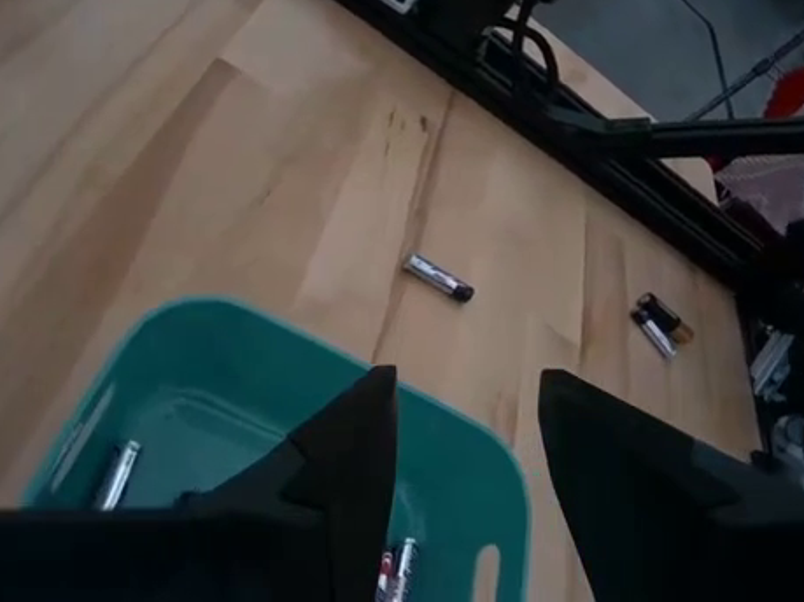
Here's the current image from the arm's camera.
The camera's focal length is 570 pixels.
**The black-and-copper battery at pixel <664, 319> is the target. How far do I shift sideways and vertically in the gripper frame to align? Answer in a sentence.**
Aligning the claw with the black-and-copper battery at pixel <664, 319> in the end effector's frame takes 176 mm to the right and 107 mm down.

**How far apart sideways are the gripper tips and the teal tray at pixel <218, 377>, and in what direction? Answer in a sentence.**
The lateral offset of the teal tray at pixel <218, 377> from the gripper fingertips is 87 mm to the left.

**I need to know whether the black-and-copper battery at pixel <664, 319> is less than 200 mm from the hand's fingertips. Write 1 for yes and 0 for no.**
0

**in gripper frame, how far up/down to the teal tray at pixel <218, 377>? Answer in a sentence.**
The up/down offset of the teal tray at pixel <218, 377> from the tool axis, in the tool frame, is 51 mm down.

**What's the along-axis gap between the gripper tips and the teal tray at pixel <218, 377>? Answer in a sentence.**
Projected onto the approach axis, the distance from the fingertips to the teal tray at pixel <218, 377> comes to 99 mm.

